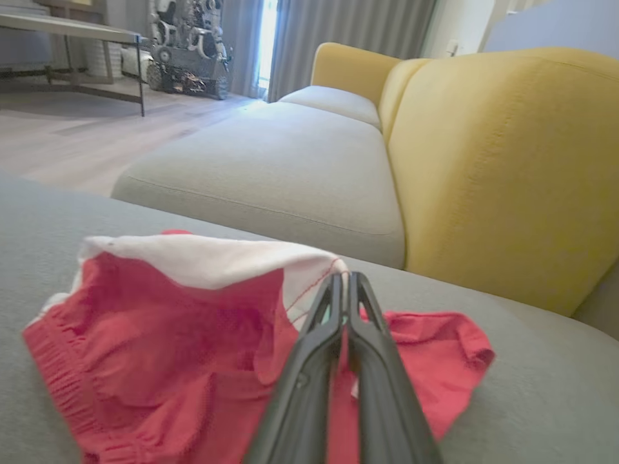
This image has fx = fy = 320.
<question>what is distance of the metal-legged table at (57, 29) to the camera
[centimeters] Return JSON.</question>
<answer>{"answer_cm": 170.7}</answer>
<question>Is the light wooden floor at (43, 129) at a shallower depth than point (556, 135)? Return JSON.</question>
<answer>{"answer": false}</answer>
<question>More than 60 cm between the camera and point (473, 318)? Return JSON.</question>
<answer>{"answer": false}</answer>
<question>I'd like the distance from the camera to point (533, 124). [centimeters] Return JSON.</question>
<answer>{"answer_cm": 40.4}</answer>
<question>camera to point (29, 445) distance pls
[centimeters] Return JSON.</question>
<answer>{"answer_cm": 16.6}</answer>
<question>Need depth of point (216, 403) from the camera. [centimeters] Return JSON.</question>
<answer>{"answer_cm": 17.4}</answer>
